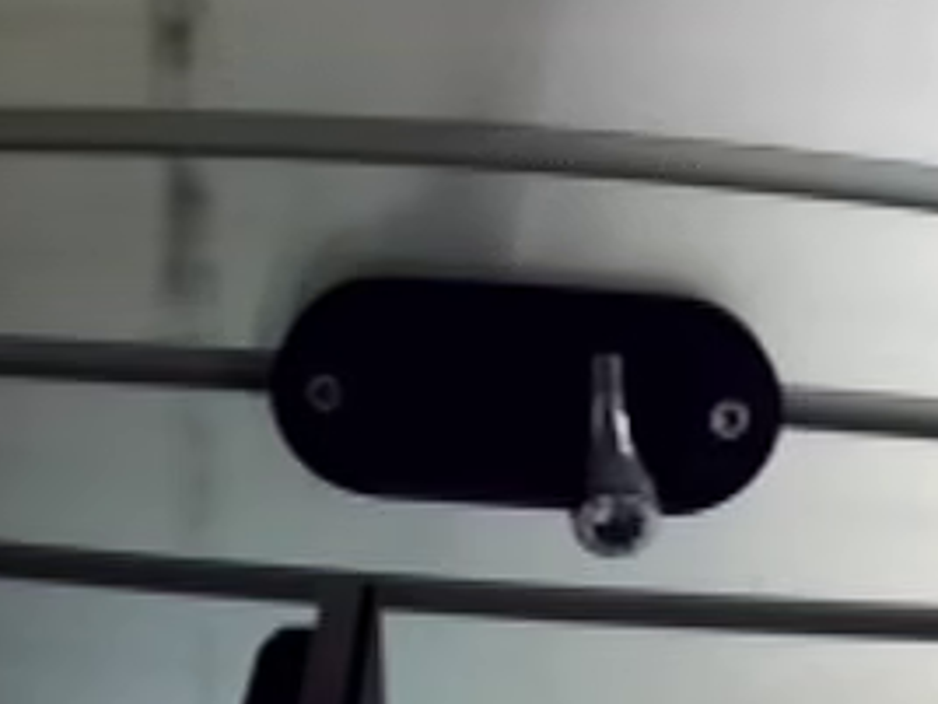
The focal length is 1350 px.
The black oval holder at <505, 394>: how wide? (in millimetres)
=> ~44 millimetres.
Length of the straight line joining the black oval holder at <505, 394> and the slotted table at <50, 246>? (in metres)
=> ~0.101 metres.
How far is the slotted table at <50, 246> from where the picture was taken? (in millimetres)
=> ~273 millimetres.
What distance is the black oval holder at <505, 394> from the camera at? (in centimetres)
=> ~26.7 centimetres.
